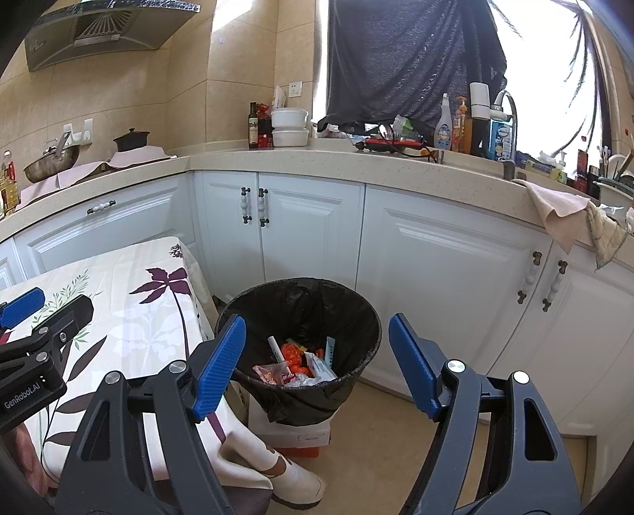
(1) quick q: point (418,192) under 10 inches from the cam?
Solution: no
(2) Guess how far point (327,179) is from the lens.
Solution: 566 millimeters
